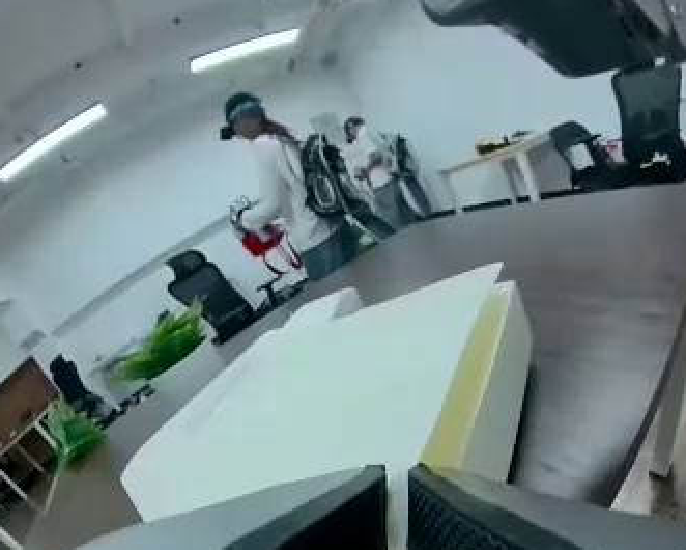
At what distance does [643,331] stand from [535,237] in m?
0.306

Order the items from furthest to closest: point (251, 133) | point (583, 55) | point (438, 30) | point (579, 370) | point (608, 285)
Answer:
point (438, 30) > point (251, 133) > point (608, 285) > point (579, 370) > point (583, 55)

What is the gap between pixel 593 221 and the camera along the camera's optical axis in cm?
40.8

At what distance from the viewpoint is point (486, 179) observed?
376.0 cm

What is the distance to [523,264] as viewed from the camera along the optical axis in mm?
390

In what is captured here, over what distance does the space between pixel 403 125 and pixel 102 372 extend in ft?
17.992

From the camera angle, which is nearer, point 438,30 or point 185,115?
point 438,30

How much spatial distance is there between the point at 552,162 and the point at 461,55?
1622 millimetres

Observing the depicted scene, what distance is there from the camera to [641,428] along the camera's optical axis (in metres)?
0.121

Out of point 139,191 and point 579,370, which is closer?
point 579,370

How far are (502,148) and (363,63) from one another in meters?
3.088

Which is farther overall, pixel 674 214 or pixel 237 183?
pixel 237 183

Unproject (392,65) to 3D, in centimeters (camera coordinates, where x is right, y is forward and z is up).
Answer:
(60.8, 396.3, 292.1)

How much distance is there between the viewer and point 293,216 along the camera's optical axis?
1574 mm

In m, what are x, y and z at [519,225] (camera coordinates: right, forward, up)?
(0.338, 0.553, 0.104)

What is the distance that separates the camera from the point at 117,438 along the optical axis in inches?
21.43

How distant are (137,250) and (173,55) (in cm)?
240.4

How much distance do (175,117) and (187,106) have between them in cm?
22.3

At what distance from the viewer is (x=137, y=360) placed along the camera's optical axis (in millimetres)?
358

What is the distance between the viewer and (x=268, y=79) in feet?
14.392

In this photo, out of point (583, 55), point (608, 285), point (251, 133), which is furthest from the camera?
point (251, 133)

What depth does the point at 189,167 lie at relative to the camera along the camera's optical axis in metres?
4.116

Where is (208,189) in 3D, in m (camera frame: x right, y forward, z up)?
(-1.871, 4.254, 1.190)
